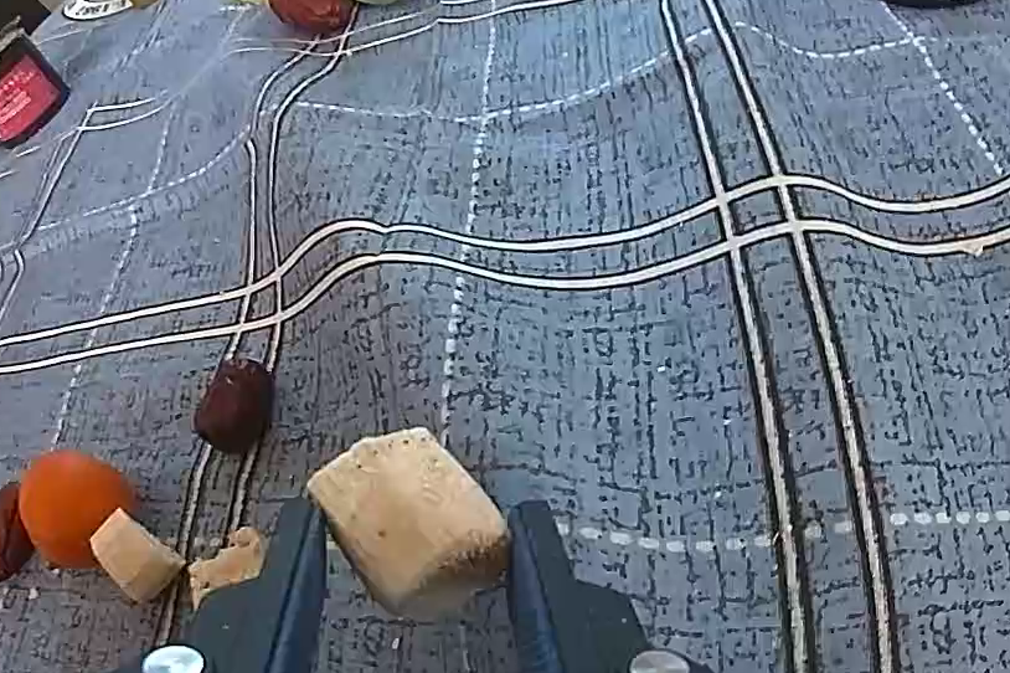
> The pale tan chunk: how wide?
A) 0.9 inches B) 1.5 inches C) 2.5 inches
A
